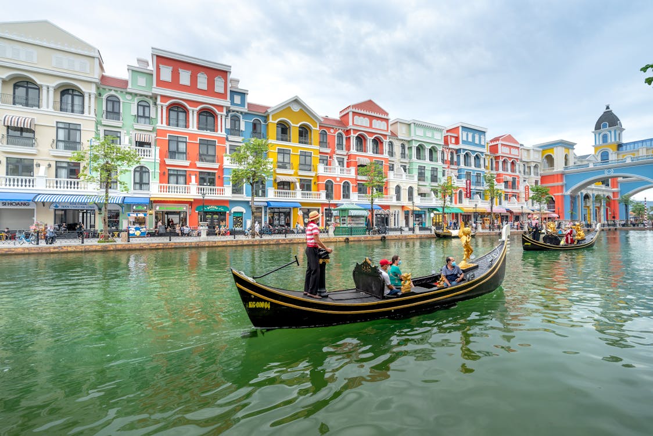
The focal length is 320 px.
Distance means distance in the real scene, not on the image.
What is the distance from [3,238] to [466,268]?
95.3ft

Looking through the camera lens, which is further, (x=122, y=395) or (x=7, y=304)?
(x=7, y=304)

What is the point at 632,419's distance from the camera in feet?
12.3

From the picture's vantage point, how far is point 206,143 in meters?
30.2

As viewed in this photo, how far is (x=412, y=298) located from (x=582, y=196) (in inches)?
2681

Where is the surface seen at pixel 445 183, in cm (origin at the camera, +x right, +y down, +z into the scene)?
(1502, -437, 4066)

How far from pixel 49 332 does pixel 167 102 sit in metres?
26.8

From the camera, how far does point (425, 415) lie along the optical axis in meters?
3.80

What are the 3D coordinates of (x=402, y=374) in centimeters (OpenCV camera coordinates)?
(114, 232, 479)

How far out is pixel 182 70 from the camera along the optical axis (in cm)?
2909

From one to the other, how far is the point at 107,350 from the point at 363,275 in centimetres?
520

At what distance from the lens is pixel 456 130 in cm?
4881

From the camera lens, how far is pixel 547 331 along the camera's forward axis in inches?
255

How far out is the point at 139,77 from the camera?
93.1 feet

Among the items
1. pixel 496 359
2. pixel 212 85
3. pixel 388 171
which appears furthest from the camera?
pixel 388 171

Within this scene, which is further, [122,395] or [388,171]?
[388,171]

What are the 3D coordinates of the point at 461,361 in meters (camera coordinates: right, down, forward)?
(2.17, 2.31, 5.17)

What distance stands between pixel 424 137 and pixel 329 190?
1766 cm

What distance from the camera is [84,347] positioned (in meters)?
5.70

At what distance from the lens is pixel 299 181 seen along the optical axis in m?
34.3

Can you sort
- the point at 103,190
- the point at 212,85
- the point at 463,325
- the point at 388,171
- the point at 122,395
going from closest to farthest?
the point at 122,395 → the point at 463,325 → the point at 103,190 → the point at 212,85 → the point at 388,171

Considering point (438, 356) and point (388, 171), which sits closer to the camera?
point (438, 356)

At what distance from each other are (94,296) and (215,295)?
3328 millimetres
